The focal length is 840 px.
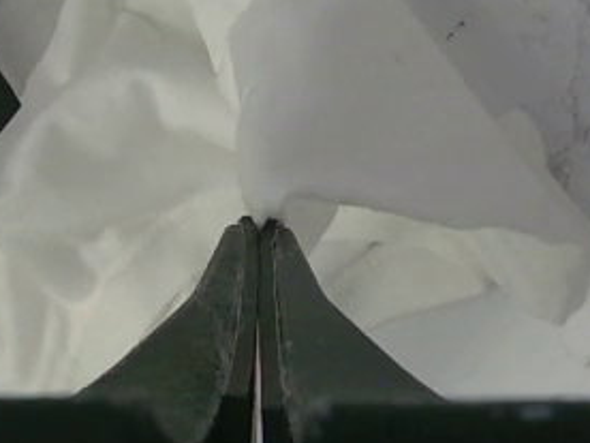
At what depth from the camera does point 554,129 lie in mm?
304

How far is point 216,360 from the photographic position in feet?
0.294

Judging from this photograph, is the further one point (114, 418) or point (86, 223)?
point (86, 223)

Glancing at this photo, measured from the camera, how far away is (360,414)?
0.035m

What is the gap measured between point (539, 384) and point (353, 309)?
76 mm

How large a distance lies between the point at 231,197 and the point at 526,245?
0.106 m

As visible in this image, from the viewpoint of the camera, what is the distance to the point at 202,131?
29.9 centimetres

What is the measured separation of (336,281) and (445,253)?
0.141 ft

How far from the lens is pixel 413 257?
31.6 centimetres

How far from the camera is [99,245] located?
12.78 inches

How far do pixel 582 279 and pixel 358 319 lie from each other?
0.275 feet

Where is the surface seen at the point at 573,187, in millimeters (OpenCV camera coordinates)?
(102, -13, 308)

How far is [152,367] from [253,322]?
0.019 m

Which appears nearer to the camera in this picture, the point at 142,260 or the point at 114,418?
the point at 114,418

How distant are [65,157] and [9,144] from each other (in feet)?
0.066

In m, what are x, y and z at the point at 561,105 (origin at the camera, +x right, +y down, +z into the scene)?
(0.096, -0.042, 0.301)

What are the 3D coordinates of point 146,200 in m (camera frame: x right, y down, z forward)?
(-0.055, -0.008, 0.309)

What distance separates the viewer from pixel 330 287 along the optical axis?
1.069ft

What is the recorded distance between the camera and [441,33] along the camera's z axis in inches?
11.94

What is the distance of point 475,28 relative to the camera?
0.300 meters
